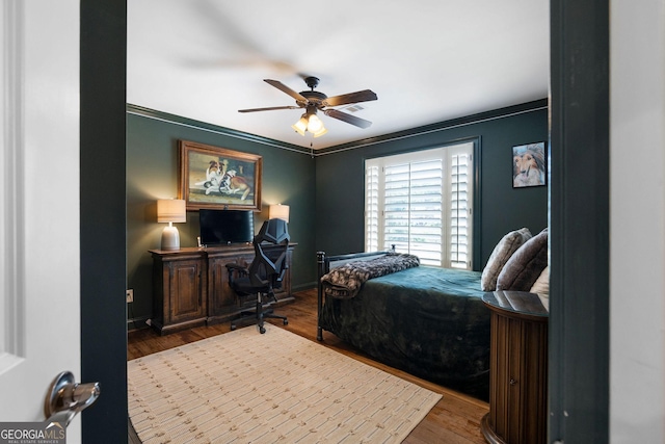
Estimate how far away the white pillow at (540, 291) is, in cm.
179.6
